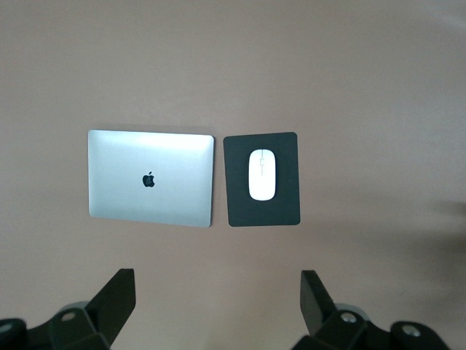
width of the mouse? Reply in plain English. It's about 5.9 cm across.
real length of the silver laptop? Reply in plain English. Best guess, 30.3 cm.
Need to know how long the mouse is before moving on. Reply in plain English. Looks like 11.1 cm.
What does the silver laptop measure across? Reply in plain English. I'd put it at 20.9 cm.
